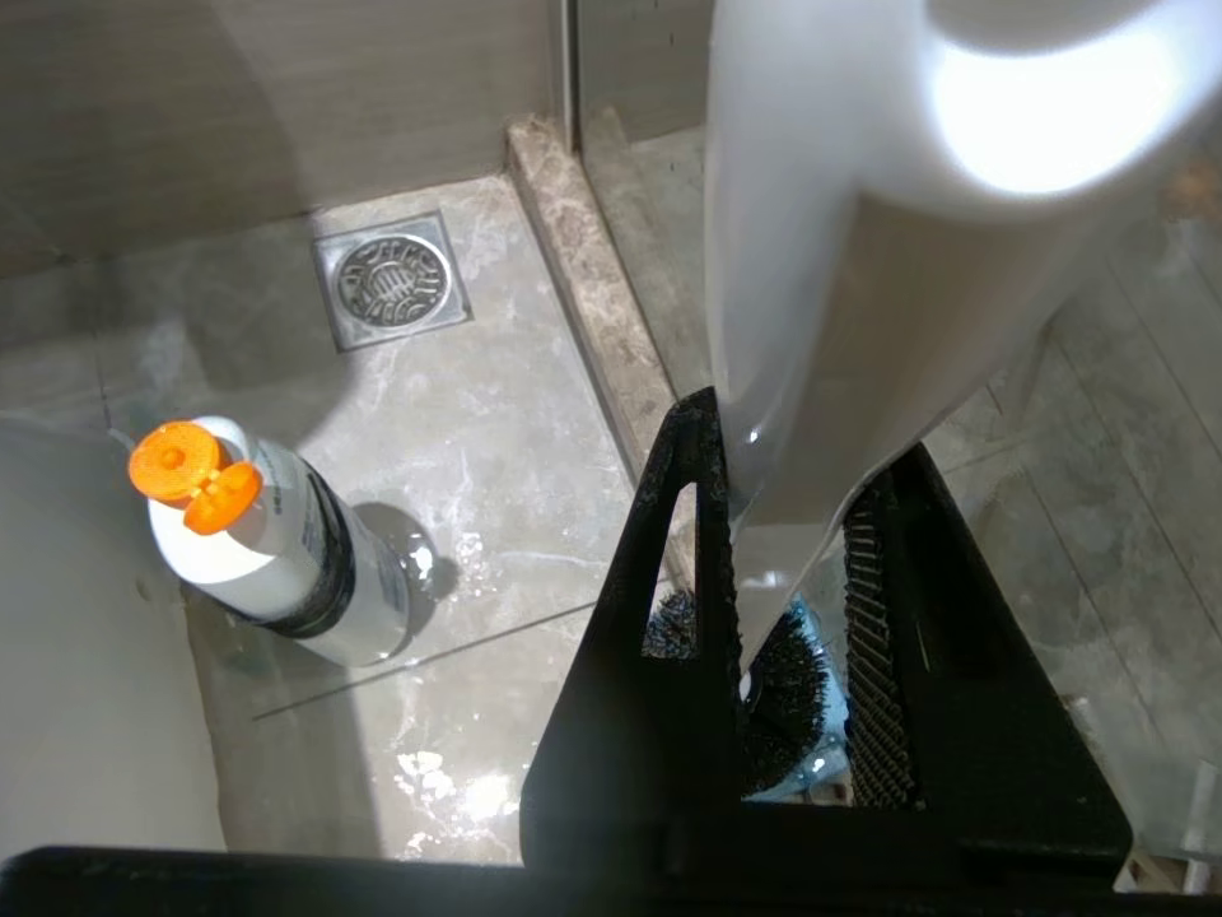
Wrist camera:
Of the two objects the floor drain and the orange cap @ (x=176, y=473), which is shorter lengthwise in real life? orange cap
Up or down in the image: which way must the orange cap @ (x=176, y=473) move to reach the floor drain? up
Is the cleaner bottle located up or down from the floor drain, as seen in the picture? down
Seen from the camera, does the floor drain have to move closer or farther to get over to the cleaner bottle? closer
Is the floor drain farther from the camera than the orange cap @ (x=176, y=473)? Answer farther if so, closer if not. farther
Assuming the camera doesn't move, which way should the cleaner bottle be pushed sideways so it sits in the horizontal centre of the image? right
